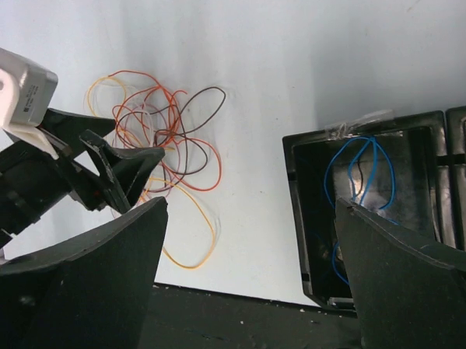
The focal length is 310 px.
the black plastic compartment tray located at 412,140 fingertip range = 0.203 meters
